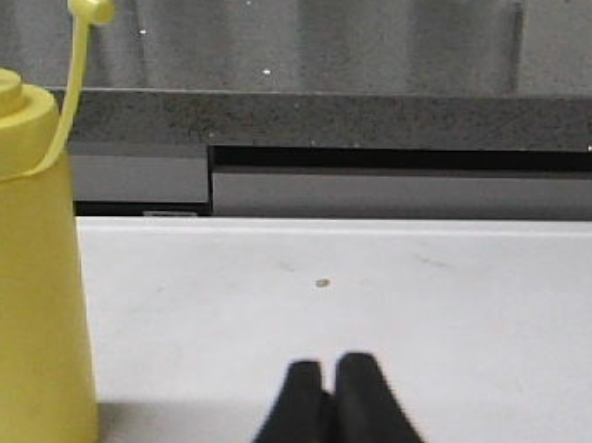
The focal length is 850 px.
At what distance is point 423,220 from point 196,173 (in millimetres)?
167

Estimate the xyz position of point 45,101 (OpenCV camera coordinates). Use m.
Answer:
(-0.096, -0.046, 0.332)

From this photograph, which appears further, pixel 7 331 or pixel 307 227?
pixel 307 227

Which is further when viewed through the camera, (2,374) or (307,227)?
(307,227)

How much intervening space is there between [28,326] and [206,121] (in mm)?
263

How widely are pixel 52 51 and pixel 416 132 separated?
0.29 meters

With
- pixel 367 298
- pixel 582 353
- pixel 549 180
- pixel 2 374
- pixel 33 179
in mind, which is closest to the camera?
pixel 33 179

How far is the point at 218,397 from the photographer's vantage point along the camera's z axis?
430mm

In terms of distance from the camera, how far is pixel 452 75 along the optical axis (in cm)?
60.6

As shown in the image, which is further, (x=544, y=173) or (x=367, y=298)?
(x=544, y=173)

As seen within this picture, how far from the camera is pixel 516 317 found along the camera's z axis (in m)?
0.49

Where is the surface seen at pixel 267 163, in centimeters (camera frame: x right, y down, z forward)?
(-2.1, -4.3, 62.5)

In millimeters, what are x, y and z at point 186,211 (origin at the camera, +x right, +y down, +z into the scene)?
(-81, -7, 630)

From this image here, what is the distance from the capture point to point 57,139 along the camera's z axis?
321mm

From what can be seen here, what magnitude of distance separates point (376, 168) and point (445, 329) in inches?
6.57

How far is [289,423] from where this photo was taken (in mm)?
94

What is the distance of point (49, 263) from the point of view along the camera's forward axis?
339 mm

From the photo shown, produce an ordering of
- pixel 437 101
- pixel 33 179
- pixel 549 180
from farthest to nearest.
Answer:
pixel 549 180
pixel 437 101
pixel 33 179

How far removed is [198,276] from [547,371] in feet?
0.72

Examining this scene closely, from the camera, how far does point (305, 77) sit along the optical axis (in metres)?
0.60

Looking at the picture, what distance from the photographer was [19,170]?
1.029 ft

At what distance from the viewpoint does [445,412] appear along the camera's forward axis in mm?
416

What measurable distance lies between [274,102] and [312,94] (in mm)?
26
